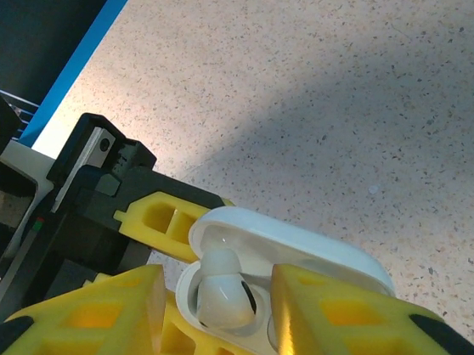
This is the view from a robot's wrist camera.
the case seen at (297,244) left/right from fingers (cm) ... right by 2.2
